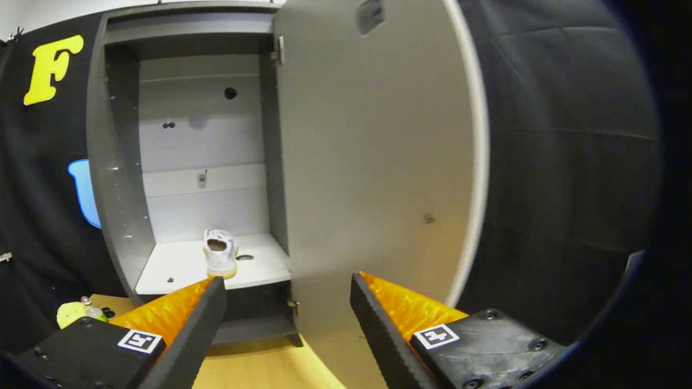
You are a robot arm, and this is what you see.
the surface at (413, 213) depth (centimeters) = 21.0
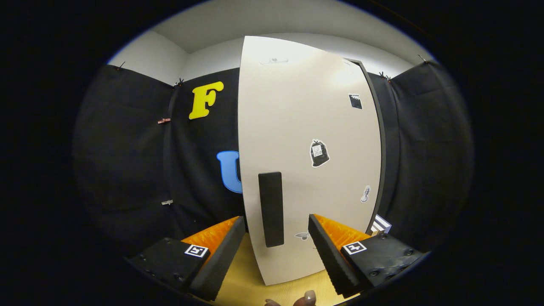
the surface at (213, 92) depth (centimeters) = 78.8
